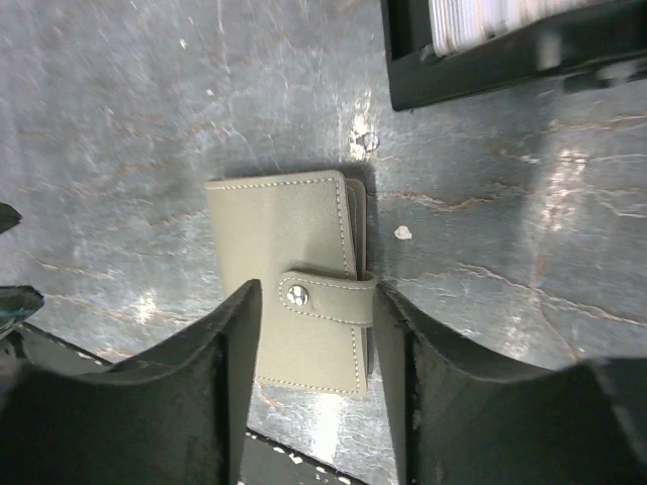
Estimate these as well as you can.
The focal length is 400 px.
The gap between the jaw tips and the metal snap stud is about 25 mm.
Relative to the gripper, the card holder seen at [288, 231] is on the left.
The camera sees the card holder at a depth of 172 mm.
